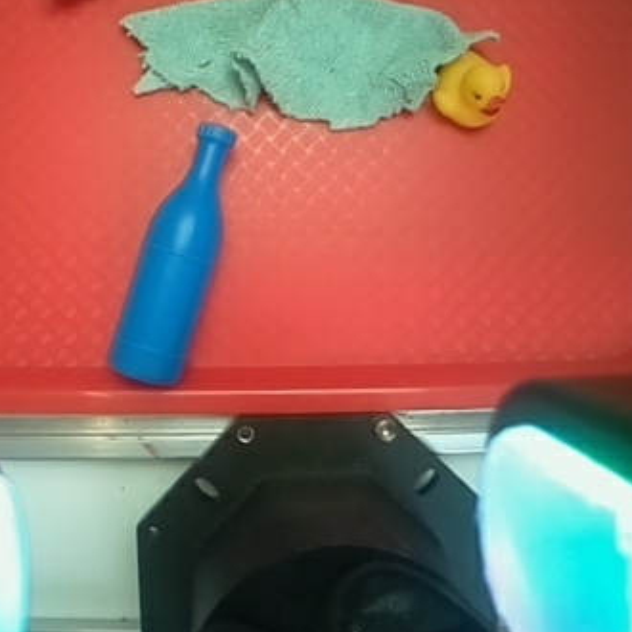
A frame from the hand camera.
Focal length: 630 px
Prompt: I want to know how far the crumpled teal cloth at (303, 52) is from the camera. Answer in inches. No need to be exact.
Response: 11

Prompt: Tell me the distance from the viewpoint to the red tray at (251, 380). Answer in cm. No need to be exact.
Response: 27

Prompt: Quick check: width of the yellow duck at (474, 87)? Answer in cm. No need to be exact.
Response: 3

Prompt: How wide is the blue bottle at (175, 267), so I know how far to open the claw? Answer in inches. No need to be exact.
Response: 1

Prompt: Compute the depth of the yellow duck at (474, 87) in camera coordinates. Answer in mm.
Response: 264

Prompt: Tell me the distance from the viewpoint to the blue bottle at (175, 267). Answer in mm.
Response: 254

